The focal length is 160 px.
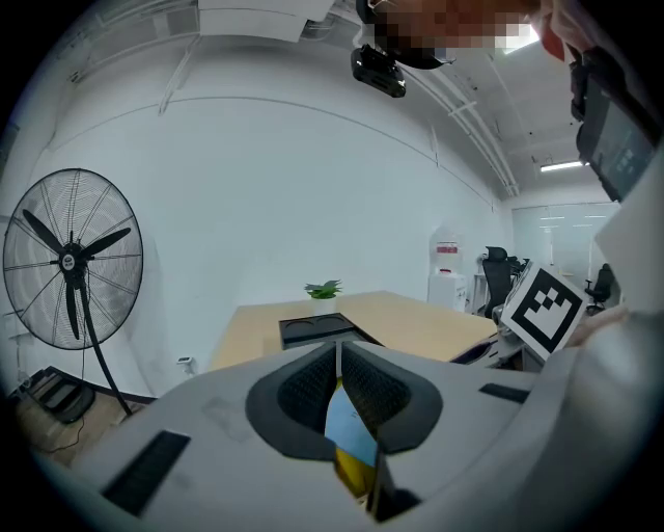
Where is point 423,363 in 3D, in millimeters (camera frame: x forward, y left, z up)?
(63, -42, -47)

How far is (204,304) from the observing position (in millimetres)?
680

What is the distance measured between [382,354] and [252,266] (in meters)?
0.846

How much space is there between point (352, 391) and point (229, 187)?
3.222 ft

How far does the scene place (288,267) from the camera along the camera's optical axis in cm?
86.1

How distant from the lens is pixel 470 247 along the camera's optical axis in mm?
1812

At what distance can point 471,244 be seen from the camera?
1826 mm

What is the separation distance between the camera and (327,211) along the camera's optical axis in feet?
3.070

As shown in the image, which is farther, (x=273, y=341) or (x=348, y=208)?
(x=348, y=208)

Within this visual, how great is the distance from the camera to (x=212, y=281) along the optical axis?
69.4 centimetres

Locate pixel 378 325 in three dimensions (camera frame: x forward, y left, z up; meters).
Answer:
(0.562, -0.159, -0.228)

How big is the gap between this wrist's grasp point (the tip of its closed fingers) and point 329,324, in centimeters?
32.5

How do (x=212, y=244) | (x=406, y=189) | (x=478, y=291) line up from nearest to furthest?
1. (x=212, y=244)
2. (x=406, y=189)
3. (x=478, y=291)

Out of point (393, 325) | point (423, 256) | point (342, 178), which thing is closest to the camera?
point (393, 325)

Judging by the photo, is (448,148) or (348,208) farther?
(448,148)

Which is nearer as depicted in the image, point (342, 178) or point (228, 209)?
point (228, 209)

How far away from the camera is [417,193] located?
1.276 meters

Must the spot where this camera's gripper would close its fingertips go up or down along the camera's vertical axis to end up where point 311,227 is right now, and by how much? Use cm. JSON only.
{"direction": "up", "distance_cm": 28.0}

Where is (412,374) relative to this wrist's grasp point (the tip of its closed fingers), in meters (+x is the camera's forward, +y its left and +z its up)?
(-0.054, -0.025, 0.006)

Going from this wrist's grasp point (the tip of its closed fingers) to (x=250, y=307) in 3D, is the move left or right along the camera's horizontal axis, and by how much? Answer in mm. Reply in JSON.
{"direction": "left", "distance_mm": 454}

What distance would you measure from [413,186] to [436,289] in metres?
0.969

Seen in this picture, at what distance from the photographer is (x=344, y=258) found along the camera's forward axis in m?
1.002

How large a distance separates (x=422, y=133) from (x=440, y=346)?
210.3 centimetres

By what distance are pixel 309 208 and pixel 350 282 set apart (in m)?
0.531

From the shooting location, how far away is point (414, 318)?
0.608 metres

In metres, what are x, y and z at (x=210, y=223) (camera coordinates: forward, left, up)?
(0.672, 0.653, 0.216)

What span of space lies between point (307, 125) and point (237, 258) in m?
0.969
